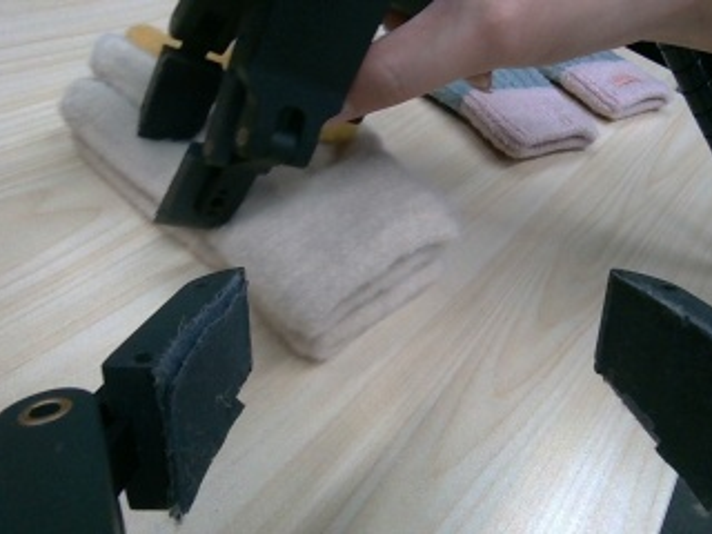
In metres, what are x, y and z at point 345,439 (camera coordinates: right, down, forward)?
(-0.003, 0.057, 0.160)

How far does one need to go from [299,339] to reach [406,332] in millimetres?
44

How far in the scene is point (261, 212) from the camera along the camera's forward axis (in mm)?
181

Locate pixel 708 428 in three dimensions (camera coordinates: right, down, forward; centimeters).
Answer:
(5.3, 2.4, 6.9)

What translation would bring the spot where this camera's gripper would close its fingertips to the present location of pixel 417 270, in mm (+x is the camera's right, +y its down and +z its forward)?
(9, -6, 84)

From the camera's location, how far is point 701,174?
1.008 feet

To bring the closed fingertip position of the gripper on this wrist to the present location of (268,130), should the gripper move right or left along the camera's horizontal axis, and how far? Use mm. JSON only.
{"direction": "left", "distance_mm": 39}

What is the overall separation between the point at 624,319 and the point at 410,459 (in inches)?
3.74

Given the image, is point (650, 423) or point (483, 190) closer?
point (650, 423)

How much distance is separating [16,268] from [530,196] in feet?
0.773

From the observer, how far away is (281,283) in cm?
16.6

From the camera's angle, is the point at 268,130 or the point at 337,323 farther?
the point at 337,323

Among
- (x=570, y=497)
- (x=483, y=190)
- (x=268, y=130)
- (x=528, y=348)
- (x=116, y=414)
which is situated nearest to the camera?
(x=116, y=414)

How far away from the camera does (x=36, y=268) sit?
18.3 cm

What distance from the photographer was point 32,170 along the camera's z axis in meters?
0.213

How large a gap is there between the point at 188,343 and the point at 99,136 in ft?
0.556

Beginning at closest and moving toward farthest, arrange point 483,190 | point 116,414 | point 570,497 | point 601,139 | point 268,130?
point 116,414 < point 268,130 < point 570,497 < point 483,190 < point 601,139

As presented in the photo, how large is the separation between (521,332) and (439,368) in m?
0.043

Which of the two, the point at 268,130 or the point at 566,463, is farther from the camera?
the point at 566,463

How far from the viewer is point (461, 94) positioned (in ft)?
0.940

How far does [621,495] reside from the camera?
16.1 cm

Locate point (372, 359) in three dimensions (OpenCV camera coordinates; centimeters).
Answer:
(0.6, 3.4, 18.0)

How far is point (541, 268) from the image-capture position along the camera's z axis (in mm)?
225

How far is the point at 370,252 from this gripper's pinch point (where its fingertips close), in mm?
63

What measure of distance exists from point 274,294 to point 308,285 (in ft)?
0.040

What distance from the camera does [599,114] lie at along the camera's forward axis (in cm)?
33.3

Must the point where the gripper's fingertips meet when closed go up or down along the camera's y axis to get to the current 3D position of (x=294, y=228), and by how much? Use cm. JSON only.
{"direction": "up", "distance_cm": 2.2}
